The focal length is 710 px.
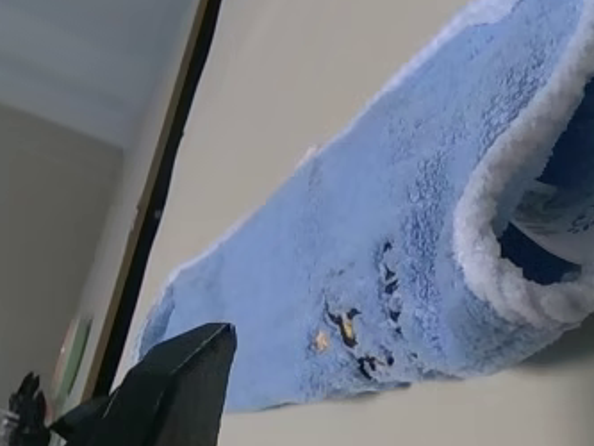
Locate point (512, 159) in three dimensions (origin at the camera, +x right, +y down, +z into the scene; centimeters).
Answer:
(4.3, -1.2, 13.8)

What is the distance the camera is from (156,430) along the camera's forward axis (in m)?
0.09

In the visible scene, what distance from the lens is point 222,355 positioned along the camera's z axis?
119 millimetres

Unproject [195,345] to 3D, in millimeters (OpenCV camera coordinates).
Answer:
(-16, 20, 112)

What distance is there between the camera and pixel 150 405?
0.304ft

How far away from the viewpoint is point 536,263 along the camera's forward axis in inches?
5.67

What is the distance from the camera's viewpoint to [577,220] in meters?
0.15

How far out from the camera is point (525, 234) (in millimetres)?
152

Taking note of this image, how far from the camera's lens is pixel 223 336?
4.73 inches

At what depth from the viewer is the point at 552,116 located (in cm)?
14.0

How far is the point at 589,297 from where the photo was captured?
0.13 m

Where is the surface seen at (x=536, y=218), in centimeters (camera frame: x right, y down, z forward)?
(5.3, -0.1, 15.5)
